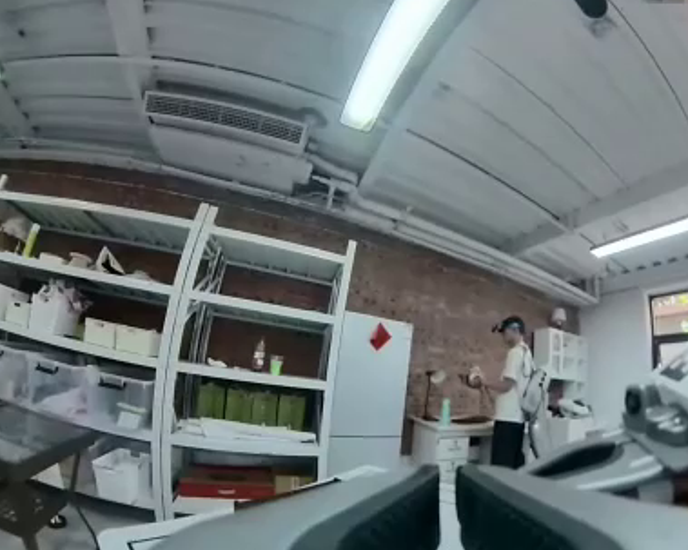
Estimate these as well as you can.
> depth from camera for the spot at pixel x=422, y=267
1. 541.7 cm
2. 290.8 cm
2. 290.8 cm
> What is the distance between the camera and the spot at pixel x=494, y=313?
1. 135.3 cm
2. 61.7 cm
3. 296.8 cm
3. 296.8 cm
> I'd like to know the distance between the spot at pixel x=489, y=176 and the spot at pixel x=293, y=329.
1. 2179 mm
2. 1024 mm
1. 2179 mm
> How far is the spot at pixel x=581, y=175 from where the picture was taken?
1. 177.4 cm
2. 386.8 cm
1. 177.4 cm
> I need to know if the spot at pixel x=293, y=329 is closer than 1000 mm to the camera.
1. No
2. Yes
1. No
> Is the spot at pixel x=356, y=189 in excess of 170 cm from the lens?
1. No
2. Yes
2. Yes
